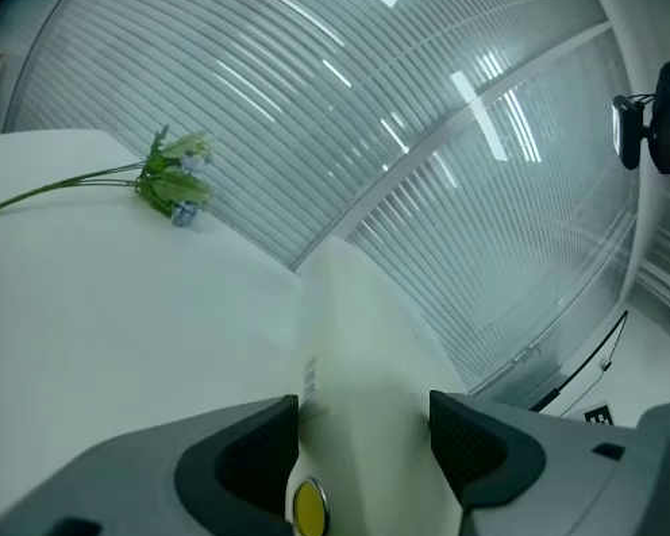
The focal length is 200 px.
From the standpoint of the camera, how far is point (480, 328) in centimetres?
62.2

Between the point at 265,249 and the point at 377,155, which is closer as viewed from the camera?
the point at 377,155

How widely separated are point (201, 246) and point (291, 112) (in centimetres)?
27.5

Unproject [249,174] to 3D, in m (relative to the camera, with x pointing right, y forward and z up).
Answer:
(-0.163, 0.367, 0.178)

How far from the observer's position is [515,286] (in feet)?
1.834

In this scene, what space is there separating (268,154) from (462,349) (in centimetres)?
85.9

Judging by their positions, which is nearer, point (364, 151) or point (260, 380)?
point (260, 380)

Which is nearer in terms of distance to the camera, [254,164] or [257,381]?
[257,381]

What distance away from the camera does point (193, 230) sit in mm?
278

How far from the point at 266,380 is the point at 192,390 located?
0.243 ft

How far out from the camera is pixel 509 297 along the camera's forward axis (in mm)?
575

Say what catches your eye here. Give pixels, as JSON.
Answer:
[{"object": "yellow stud", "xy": [310, 513]}, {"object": "folder", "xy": [368, 394]}, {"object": "sprig", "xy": [151, 188]}]

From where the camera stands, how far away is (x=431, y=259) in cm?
48.9

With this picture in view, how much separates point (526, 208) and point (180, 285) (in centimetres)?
78.1

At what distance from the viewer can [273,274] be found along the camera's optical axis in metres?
0.351

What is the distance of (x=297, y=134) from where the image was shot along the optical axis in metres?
0.347

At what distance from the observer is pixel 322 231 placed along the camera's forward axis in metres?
0.429

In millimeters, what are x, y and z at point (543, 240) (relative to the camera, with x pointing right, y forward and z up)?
(696, 491, 118)
